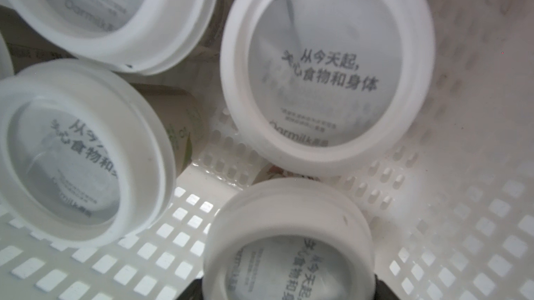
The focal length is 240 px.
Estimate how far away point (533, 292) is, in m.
0.091
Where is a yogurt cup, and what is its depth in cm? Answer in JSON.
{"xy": [82, 159], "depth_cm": 9.5}
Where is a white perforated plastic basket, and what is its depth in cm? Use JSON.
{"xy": [488, 201], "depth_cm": 11.8}
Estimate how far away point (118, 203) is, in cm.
9.9
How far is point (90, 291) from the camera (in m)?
0.095
